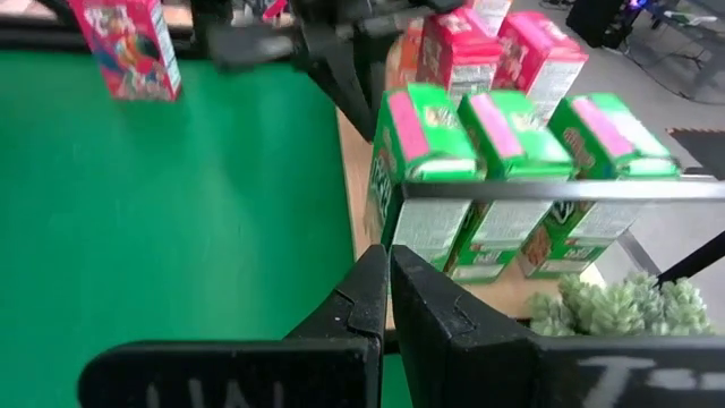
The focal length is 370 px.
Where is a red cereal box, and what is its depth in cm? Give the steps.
Position in the image: (125, 28)
Opposite edges: (95, 57), (168, 36)
Span in the image = sqrt((168 - 95)^2 + (57 - 36)^2) = 76 px
Real span: about 8.1 cm
Depth = focal length * real span / span in the image = 370 * 8.1 / 76 = 39.4 cm
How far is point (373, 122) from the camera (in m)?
0.273
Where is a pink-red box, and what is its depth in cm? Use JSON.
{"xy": [459, 57], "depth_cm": 26.5}
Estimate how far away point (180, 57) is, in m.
0.514
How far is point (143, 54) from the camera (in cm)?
40.7
